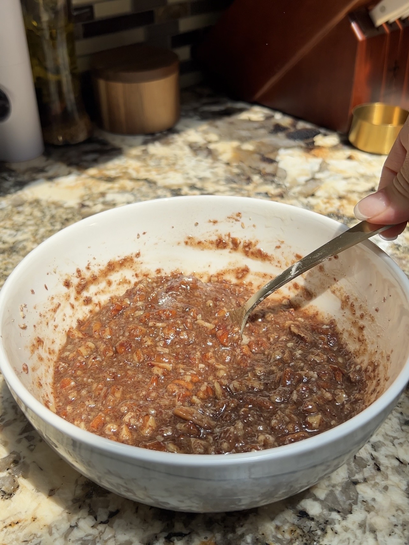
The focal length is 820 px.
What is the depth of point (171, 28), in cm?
96.4
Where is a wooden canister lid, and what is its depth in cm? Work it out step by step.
Pixel: (134, 64)
Opposite edges: (92, 65), (178, 62)
Size in the image = √((178 - 92)² + (65 - 62)²) = 86 px
True size ≈ 8.9 cm
Distance from the camera = focal length × true size / size in the image = 820 × 8.9 / 86 = 84.9 cm
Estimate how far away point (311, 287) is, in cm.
60.7
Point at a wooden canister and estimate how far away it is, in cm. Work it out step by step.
Pixel: (136, 88)
Opposite edges: (115, 48), (158, 131)
Size in the image = √((158 - 115)² + (131 - 48)²) = 93 px
True size ≈ 9.8 cm
Distance from the camera = focal length × true size / size in the image = 820 × 9.8 / 93 = 86.4 cm
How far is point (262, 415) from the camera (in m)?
0.507
